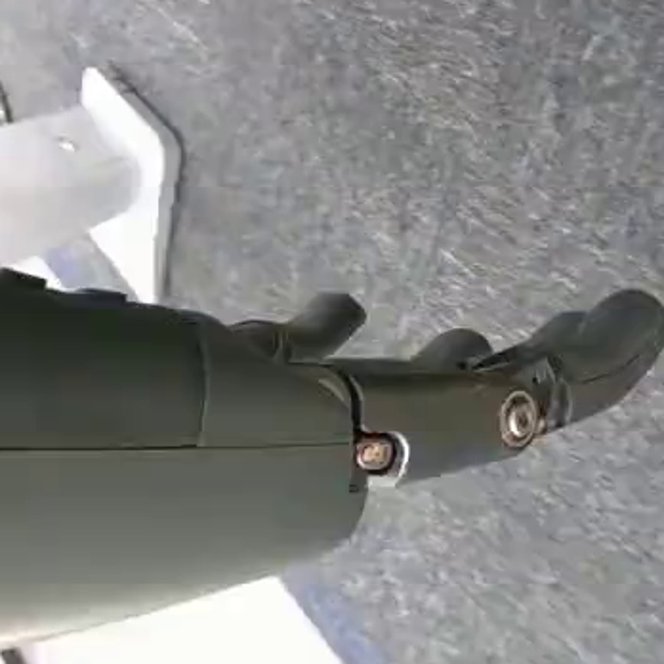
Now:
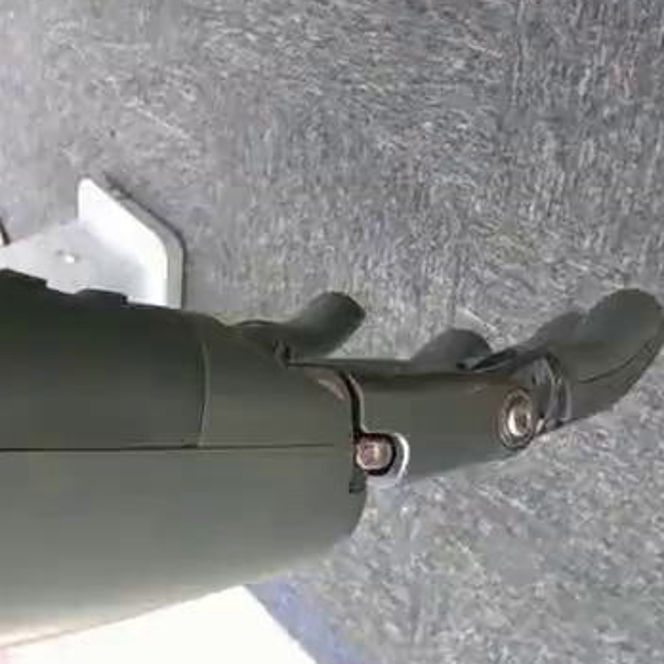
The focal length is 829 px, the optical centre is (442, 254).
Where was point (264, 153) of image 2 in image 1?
[270, 69]
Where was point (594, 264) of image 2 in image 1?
[575, 227]
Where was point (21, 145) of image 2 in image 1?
[32, 22]
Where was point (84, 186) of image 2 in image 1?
[90, 73]
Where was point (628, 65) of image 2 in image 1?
[636, 38]
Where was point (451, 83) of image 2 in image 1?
[461, 27]
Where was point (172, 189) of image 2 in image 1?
[176, 90]
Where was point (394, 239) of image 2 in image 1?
[386, 173]
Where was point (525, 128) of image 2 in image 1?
[528, 85]
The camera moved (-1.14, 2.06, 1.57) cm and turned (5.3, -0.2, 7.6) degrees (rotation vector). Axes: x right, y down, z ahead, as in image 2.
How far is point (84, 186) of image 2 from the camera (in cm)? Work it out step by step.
In image 1: (90, 73)
Lens distortion: small
Corrected for the turn = (90, 73) rotated by (-5.3, 0.2, -7.6) degrees = (82, 199)
Shift in y = 199 − 186 = 13 px
Pixels from centre = 199 − 254 = -55 px
Depth = (focal length × move down − pixels from centre × move ahead) ÷ shift = (829 × 2.06 − (-55) × 1.57) ÷ 13 = (1707.74 − (-86.35)) ÷ 13 = 1794.09 ÷ 13 = 138.0 cm
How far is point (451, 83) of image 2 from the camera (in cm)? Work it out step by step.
In image 1: (461, 27)
Lens distortion: small
Corrected for the turn = (461, 27) rotated by (-5.3, 0.2, -7.6) degrees = (439, 107)
Shift in y = 107 − 83 = 24 px
Pixels from centre = 107 − 254 = -147 px
Depth = (focal length × move down − pixels from centre × move ahead) ÷ shift = (829 × 2.06 − (-147) × 1.57) ÷ 24 = (1707.74 − (-230.79)) ÷ 24 = 1938.53 ÷ 24 = 80.8 cm
